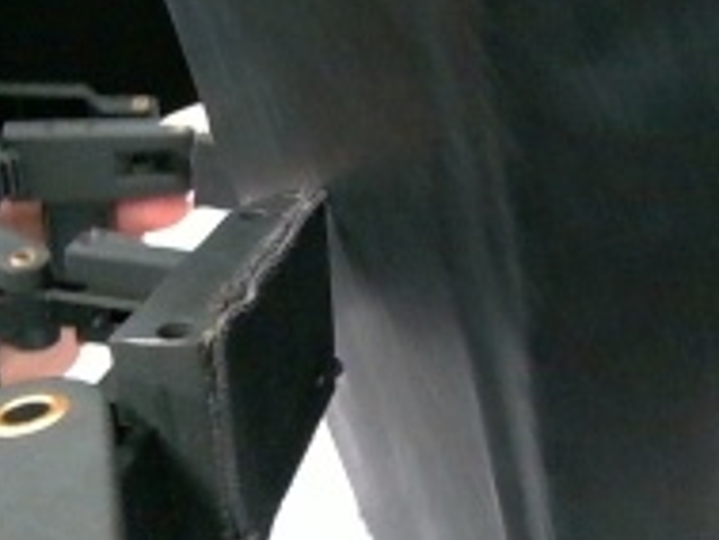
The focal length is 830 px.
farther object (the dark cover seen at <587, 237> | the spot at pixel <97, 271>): spot at pixel <97, 271>
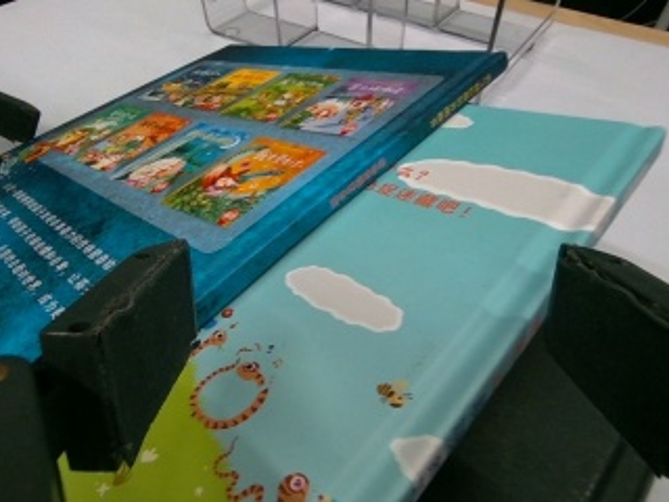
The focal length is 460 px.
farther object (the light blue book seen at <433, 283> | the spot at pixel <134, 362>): light blue book seen at <433, 283>
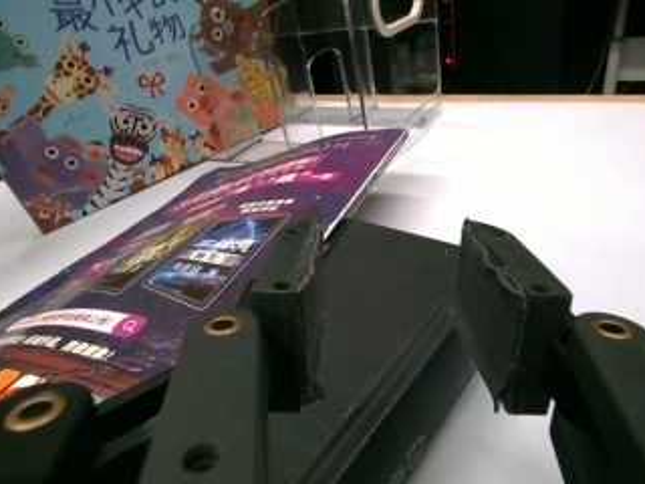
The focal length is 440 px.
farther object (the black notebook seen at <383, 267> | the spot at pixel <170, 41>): spot at pixel <170, 41>
